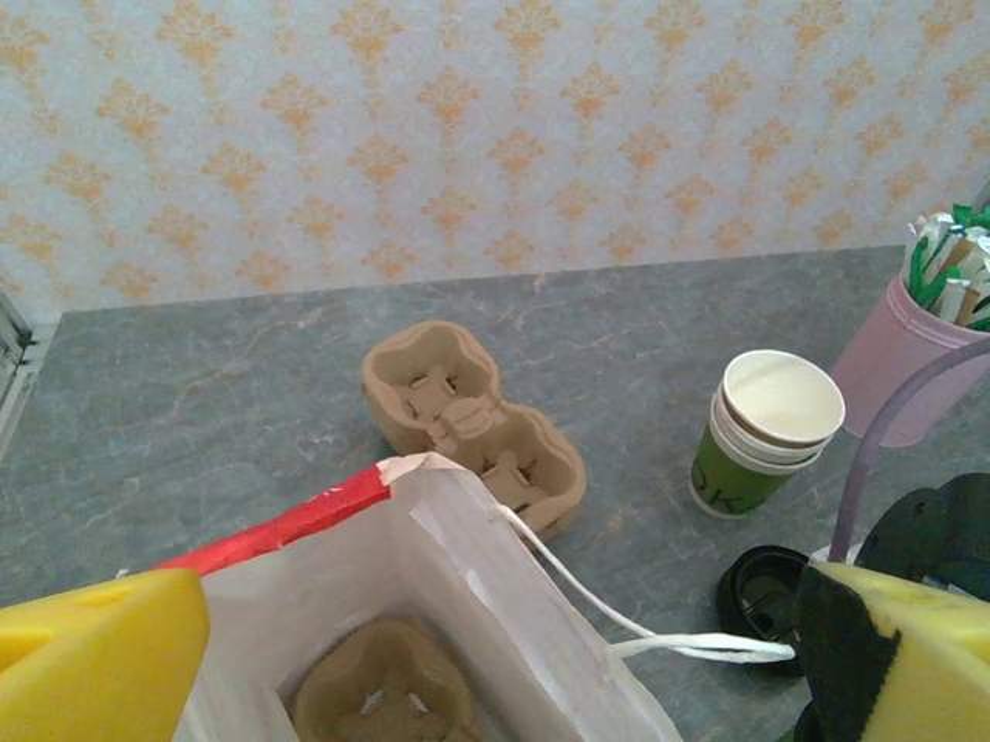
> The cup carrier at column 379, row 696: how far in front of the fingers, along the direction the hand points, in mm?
around 217 mm
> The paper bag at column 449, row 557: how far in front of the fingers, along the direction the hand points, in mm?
around 153 mm
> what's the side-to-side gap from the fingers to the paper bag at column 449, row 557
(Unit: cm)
left by 2.2 cm
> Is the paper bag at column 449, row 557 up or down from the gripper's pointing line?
down
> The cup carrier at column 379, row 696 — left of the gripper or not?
yes
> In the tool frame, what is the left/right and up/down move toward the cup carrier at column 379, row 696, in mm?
left by 81 mm and down by 324 mm
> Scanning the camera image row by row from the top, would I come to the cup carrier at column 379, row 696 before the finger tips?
no
